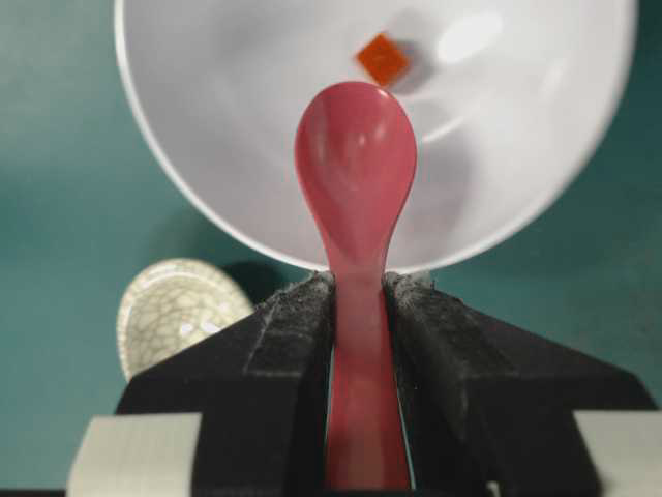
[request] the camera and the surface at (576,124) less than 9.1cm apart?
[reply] No
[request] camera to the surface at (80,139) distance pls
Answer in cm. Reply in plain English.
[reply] The camera sees the surface at (80,139) at a depth of 30cm.
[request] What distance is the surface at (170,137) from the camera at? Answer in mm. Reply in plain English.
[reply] The camera is separated from the surface at (170,137) by 225mm.
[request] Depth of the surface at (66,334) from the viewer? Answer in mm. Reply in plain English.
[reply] From the lens, the surface at (66,334) is about 321mm away.
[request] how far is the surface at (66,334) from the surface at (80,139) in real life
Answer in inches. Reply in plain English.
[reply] The segment joining the surface at (80,139) and the surface at (66,334) has a length of 4in.
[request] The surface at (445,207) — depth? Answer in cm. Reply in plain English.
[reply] The surface at (445,207) has a depth from the camera of 22cm.
